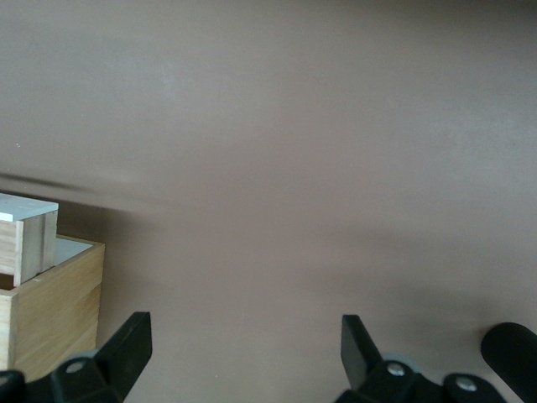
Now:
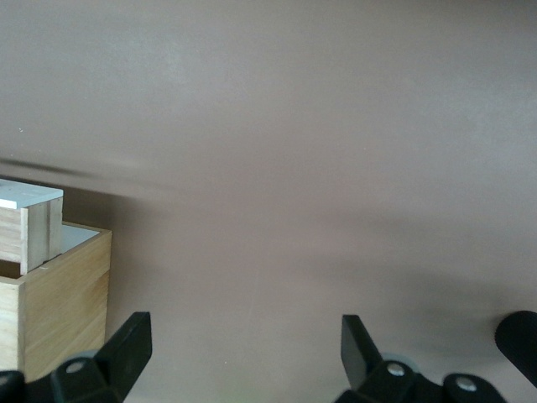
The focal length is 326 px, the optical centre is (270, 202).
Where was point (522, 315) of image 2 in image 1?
[506, 326]
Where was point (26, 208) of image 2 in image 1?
[22, 221]
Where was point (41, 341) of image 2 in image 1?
[31, 353]
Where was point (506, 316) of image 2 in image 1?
[491, 328]
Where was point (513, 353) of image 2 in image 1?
[498, 365]
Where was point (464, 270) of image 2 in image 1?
[449, 283]
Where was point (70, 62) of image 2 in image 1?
[69, 81]
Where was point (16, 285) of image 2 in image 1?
[9, 297]
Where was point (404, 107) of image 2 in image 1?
[388, 126]
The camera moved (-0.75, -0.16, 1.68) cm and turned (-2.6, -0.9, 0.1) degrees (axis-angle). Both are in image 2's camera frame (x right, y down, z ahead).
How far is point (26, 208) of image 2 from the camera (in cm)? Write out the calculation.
In image 1: (22, 221)
Lens distortion: small
Without the rotation = (22, 221) rotated by (2.6, 0.9, -0.1) degrees = (30, 206)
Shift in x = 30 - 26 = 4 px, too small to triangulate
Depth by eye ≈ 38.0 cm
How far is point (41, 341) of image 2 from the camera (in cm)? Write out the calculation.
In image 1: (31, 353)
Lens distortion: small
Without the rotation = (31, 353) rotated by (2.6, 0.9, -0.1) degrees = (44, 334)
Shift in y = 334 - 341 = -7 px, too small to triangulate
Depth by eye ≈ 42.6 cm
